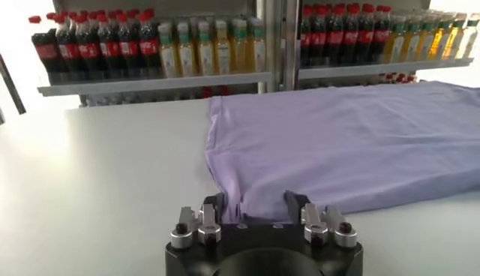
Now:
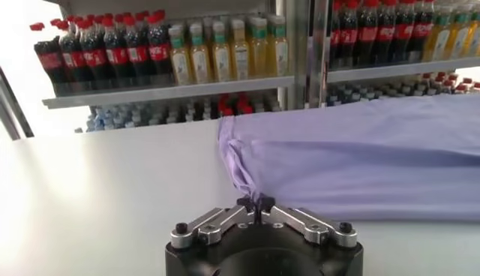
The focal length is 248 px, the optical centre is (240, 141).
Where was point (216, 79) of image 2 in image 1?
[200, 73]
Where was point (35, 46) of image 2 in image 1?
[32, 37]
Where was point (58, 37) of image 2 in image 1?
[54, 29]
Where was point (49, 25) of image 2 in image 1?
[46, 19]
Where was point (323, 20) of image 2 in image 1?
[294, 23]
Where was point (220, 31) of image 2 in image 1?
[204, 30]
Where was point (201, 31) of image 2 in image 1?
[187, 30]
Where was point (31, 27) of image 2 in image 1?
[30, 19]
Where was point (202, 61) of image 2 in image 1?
[188, 57]
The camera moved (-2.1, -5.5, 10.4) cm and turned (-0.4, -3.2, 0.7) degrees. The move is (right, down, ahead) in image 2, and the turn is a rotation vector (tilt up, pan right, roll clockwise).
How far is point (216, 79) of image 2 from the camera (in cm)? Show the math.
Same point in image 1: (200, 73)
Lens distortion: small
Without the rotation = (200, 73) rotated by (0.4, 3.2, -0.7) degrees = (213, 72)
Disparity in y = 72 - 79 = -7 px, too small to triangulate
Depth by eye: about 91.8 cm
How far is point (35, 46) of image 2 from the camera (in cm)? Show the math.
Same point in image 1: (32, 37)
Lens distortion: small
Without the rotation = (32, 37) rotated by (0.4, 3.2, -0.7) degrees = (53, 42)
Disparity in x = 53 - 35 = 18 px
Pixels from centre = 53 - 240 = -187 px
Depth = (focal length * move right - pixels from centre * move ahead) / disparity = (248 * (-2.1) - (-187) * 10.4) / 18 = (-520.8 - (-1944.8)) / 18 = 1424 / 18 = 79.1 cm
